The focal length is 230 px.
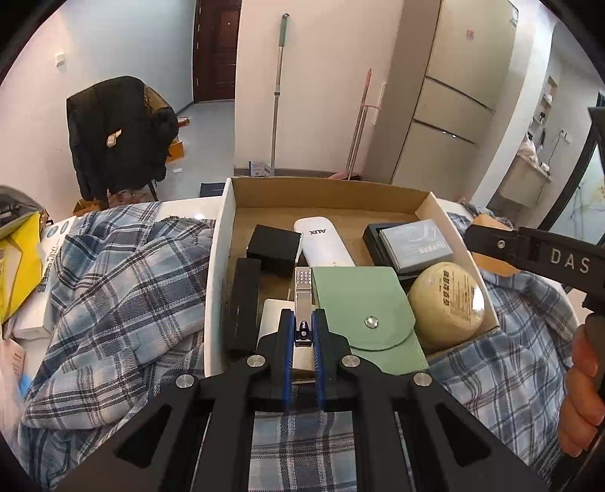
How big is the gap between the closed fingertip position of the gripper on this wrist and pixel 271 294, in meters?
0.058

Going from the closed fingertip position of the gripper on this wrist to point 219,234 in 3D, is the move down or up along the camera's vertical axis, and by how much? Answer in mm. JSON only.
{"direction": "up", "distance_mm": 51}

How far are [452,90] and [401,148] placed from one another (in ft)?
1.487

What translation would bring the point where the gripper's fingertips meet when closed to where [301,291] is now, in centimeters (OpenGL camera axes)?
(0.0, 1.3, -0.6)

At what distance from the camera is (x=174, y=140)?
1.624 metres

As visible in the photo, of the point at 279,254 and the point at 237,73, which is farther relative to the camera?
the point at 237,73

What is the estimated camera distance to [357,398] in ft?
0.195

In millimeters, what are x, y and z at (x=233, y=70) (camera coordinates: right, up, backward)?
(-1116, 2982, -2745)

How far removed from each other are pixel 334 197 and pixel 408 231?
0.087 meters

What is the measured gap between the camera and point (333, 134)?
55.44 inches

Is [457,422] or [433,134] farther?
[433,134]

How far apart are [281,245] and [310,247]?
0.033 m

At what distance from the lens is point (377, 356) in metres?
0.129

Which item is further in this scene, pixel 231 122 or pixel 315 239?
pixel 231 122

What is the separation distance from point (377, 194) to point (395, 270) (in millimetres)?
99

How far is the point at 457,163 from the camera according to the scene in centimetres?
107.4

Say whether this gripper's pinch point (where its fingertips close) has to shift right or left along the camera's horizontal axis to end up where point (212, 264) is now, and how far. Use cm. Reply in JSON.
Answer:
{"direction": "left", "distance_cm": 6.1}

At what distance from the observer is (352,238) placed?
0.237 meters

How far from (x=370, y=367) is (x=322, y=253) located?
0.452 ft

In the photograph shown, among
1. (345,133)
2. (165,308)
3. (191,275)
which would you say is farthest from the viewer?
(345,133)

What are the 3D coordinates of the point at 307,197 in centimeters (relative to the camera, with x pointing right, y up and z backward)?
(0.6, 6.2, -24.3)

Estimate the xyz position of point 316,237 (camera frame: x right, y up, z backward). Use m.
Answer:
(0.013, 0.017, -0.213)

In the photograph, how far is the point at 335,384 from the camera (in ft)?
0.222

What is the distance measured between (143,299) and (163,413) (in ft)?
0.440

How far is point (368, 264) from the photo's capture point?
22.0 centimetres

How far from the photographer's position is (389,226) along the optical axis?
0.742 feet

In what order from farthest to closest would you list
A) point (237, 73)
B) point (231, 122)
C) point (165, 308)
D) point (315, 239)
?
point (231, 122)
point (237, 73)
point (315, 239)
point (165, 308)
